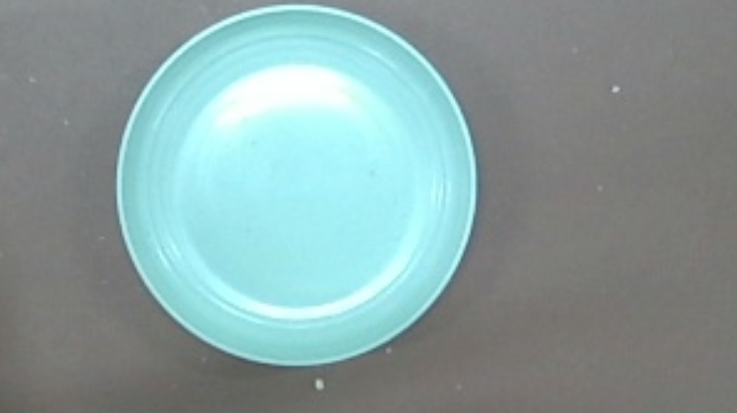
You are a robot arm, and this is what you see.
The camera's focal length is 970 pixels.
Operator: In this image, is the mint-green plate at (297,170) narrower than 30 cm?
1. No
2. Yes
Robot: 2
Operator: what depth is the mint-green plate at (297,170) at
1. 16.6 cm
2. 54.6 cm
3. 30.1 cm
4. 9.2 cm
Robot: 2
